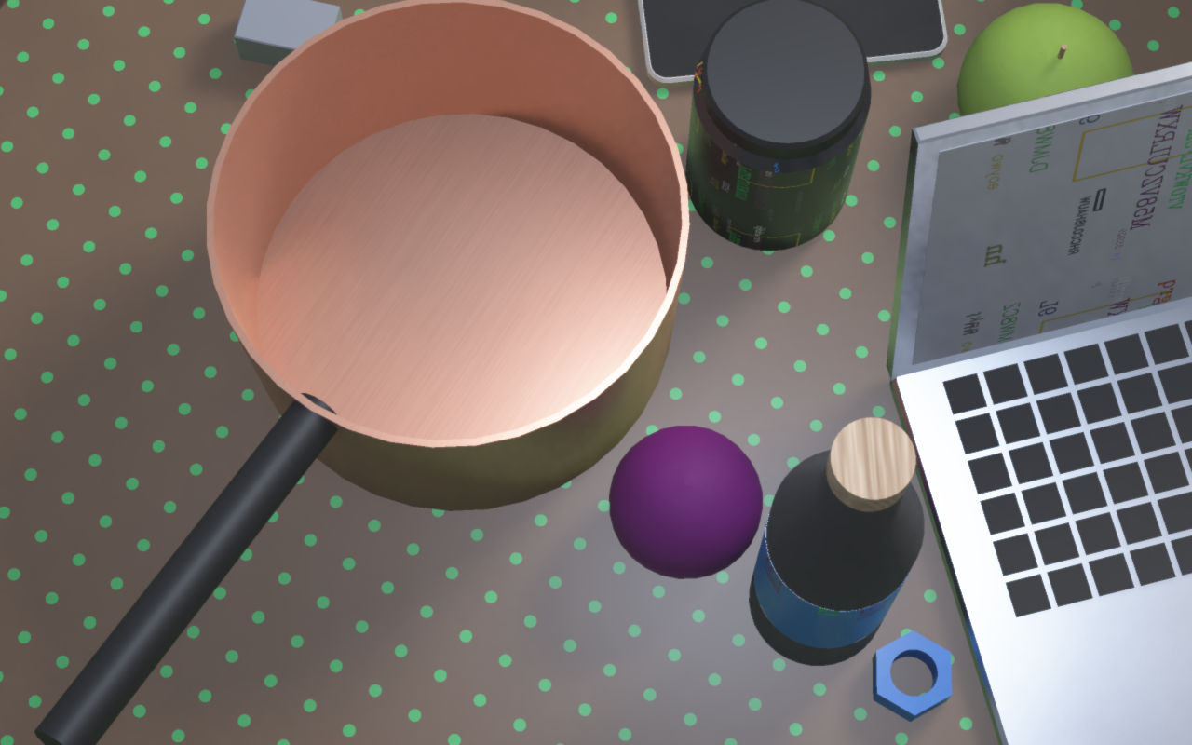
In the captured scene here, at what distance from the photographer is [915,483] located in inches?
43.03

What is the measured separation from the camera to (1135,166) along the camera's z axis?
3.237 ft

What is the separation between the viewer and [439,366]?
110.5 cm

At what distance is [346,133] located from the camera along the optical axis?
112.4cm

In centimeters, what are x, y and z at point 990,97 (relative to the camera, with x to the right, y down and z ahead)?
(17.5, -12.2, 108.5)

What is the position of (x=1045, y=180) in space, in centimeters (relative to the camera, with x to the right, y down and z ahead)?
(18.0, -7.7, 97.8)

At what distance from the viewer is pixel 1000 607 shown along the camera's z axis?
1064 mm

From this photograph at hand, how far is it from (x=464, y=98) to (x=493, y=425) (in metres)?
0.154

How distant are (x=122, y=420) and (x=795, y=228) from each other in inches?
12.43

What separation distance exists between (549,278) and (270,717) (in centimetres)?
23.5

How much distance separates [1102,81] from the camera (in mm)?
1077

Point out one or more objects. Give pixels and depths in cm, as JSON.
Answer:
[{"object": "nut", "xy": [926, 655], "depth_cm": 105.5}, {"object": "bottle", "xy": [838, 545], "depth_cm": 90.9}]

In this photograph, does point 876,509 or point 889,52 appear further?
point 889,52

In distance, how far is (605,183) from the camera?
1.132m

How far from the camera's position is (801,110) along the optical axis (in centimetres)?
101.7

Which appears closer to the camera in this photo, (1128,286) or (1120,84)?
(1120,84)

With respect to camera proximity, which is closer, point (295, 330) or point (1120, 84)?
point (1120, 84)

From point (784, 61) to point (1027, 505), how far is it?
22.6cm
